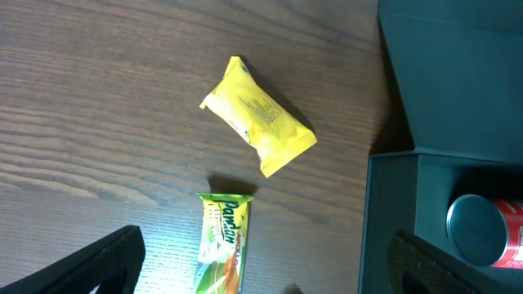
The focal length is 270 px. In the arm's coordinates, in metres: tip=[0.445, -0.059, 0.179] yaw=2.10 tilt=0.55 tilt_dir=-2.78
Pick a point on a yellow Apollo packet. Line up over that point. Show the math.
Yellow Apollo packet: pixel (239, 101)
Where the gripper would land: (244, 195)
Offset right in the image ≈ -0.008 m
Offset up in the image ≈ 0.090 m
Image right, in the arm's axes = (cos(yaw), sin(yaw)) = (cos(2.10), sin(2.10)) = (-0.505, 0.863)
Image up, in the arm's axes = (-sin(yaw), cos(yaw)) = (-0.863, -0.505)
Move = offset right * image right + offset up * image up = -0.008 * (-0.505, 0.863) + 0.090 * (-0.863, -0.505) = (-0.074, -0.052) m
Target = tip + move = (0.445, -0.059) + (-0.074, -0.052) = (0.371, -0.111) m
Distance to move = sqrt((-0.074)^2 + (-0.052)^2) = 0.090 m
Lined up already (within 0.02 m)? 0.090 >= 0.02, so no
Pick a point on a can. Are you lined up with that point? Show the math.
Can: pixel (484, 220)
Where the gripper would land: (244, 195)
Offset right in the image ≈ 0.223 m
Offset up in the image ≈ -0.019 m
Image right, in the arm's axes = (cos(yaw), sin(yaw)) = (cos(2.10), sin(2.10)) = (-0.505, 0.863)
Image up, in the arm's axes = (-sin(yaw), cos(yaw)) = (-0.863, -0.505)
Move = offset right * image right + offset up * image up = 0.223 * (-0.505, 0.863) + (-0.019) * (-0.863, -0.505) = (-0.096, 0.202) m
Target = tip + move = (0.445, -0.059) + (-0.096, 0.202) = (0.349, 0.143) m
Distance to move = sqrt((-0.096)^2 + 0.202^2) = 0.224 m
Lined up (within 0.02 m)? 0.224 >= 0.02, so no
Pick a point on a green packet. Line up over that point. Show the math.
Green packet: pixel (218, 276)
Where the gripper would land: (244, 195)
Offset right in the image ≈ -0.024 m
Offset up in the image ≈ -0.076 m
Image right, in the arm's axes = (cos(yaw), sin(yaw)) = (cos(2.10), sin(2.10)) = (-0.505, 0.863)
Image up, in the arm's axes = (-sin(yaw), cos(yaw)) = (-0.863, -0.505)
Move = offset right * image right + offset up * image up = -0.024 * (-0.505, 0.863) + (-0.076) * (-0.863, -0.505) = (0.078, 0.018) m
Target = tip + move = (0.445, -0.059) + (0.078, 0.018) = (0.523, -0.041) m
Distance to move = sqrt(0.078^2 + 0.018^2) = 0.080 m
Lined up already (within 0.02 m)? 0.080 >= 0.02, so no
